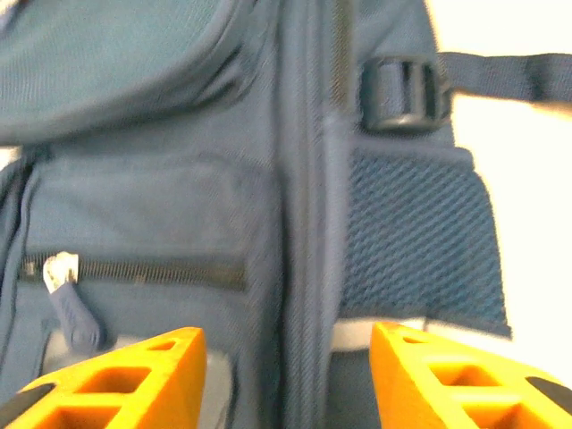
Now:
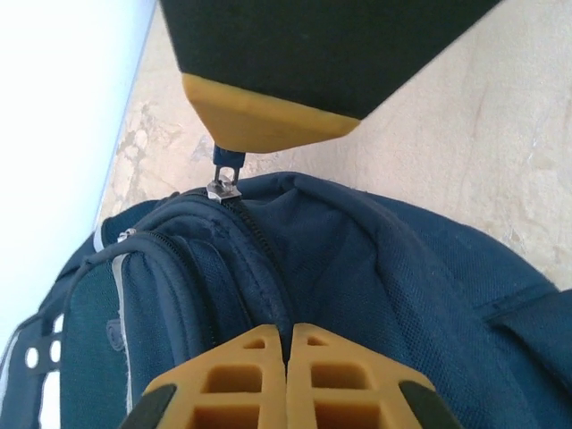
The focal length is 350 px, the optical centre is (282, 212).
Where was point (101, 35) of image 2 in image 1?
out of view
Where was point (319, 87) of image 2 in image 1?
moved
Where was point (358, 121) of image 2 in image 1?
moved
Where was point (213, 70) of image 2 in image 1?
moved
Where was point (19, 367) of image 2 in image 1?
out of view
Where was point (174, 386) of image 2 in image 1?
on the gripper
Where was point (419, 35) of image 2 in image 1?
moved
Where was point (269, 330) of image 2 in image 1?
on the gripper
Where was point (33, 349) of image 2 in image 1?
out of view
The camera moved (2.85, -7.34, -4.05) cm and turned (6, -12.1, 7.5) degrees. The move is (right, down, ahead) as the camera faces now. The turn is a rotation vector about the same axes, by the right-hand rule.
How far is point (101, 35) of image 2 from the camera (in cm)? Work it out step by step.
Match in image 1: out of view, so can't triangulate
Depth by eye ≈ 57.9 cm
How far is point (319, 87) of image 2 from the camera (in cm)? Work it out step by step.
Match in image 1: it moved, so can't triangulate
Depth by eye ≈ 6.4 cm
